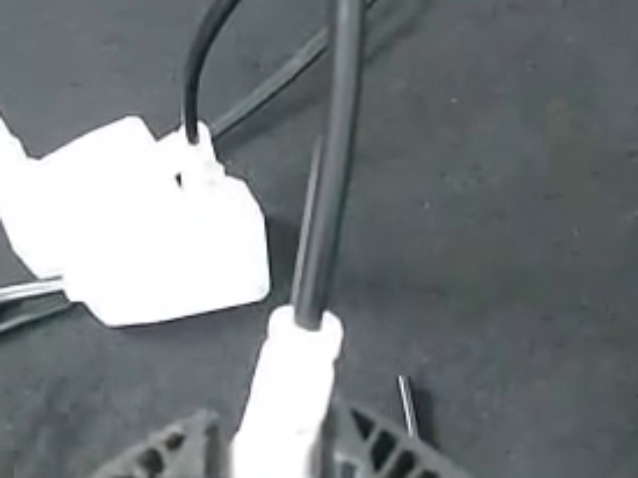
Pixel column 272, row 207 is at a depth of 29.8 centimeters.
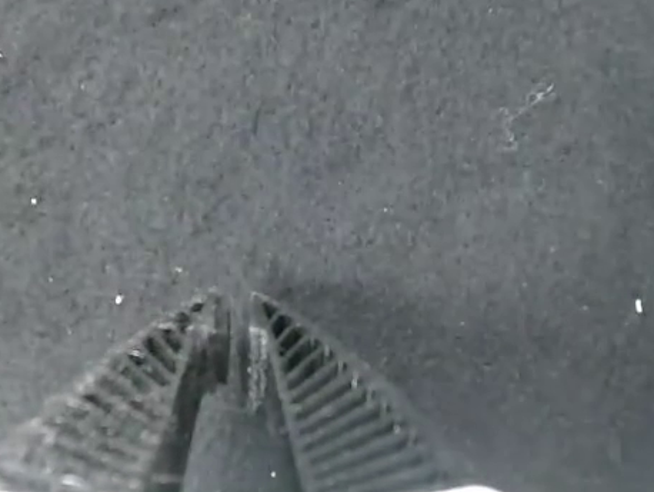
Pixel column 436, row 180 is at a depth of 15.2 centimeters.
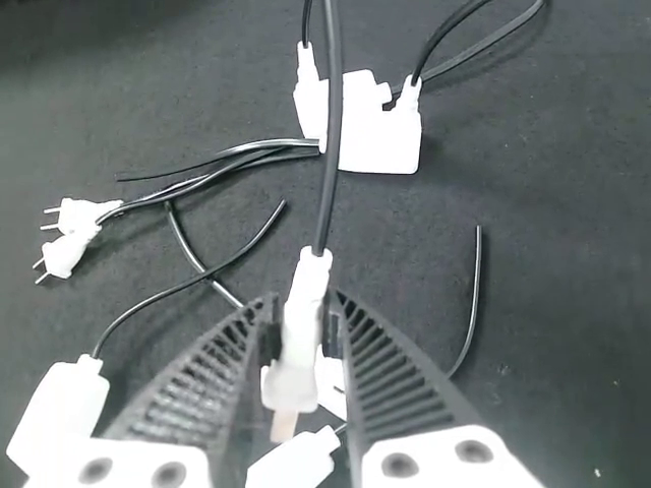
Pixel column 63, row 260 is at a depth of 27.2 centimeters.
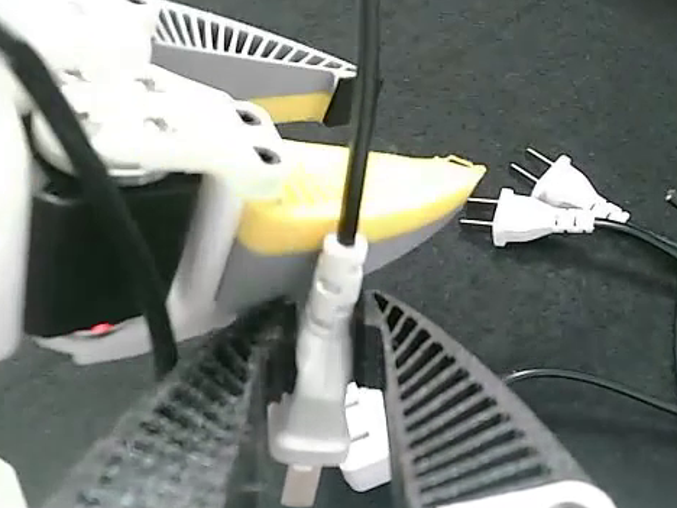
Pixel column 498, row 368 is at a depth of 24.2 centimeters.
